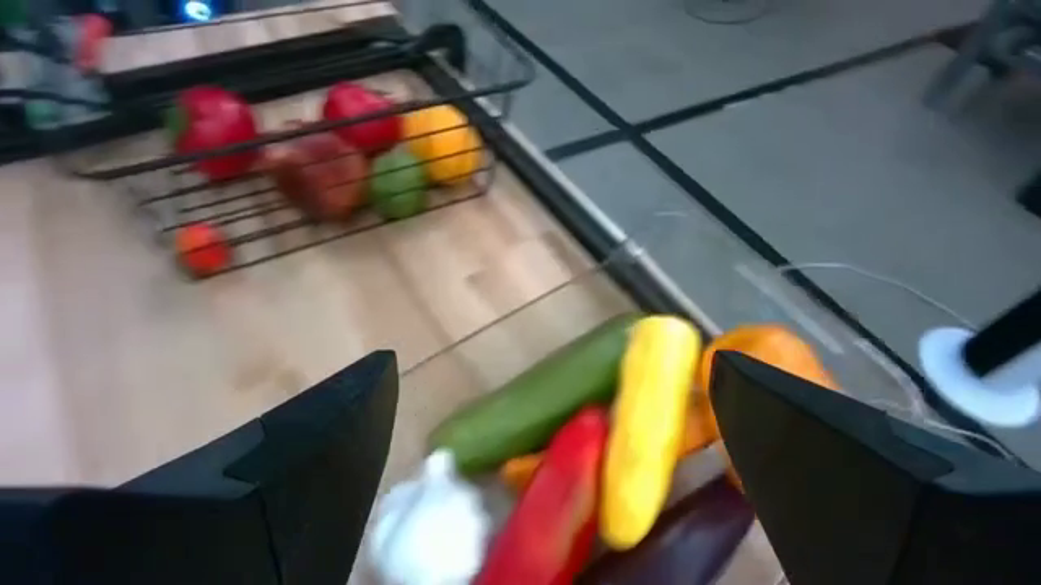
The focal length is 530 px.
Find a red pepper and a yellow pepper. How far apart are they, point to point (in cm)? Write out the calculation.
Red pepper: at (560, 486), depth ≈ 25.8 cm
Yellow pepper: at (648, 426), depth ≈ 26.3 cm
Difference across the image ≈ 5.2 cm
Depth difference = 26.3 − 25.8 = 0.5 cm
Distance = √(difference across the image² + depth difference²) = √(5.2² + 0.5²) = 5.2 cm
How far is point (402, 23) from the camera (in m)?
0.591
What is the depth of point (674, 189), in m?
1.826
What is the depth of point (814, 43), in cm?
265.8
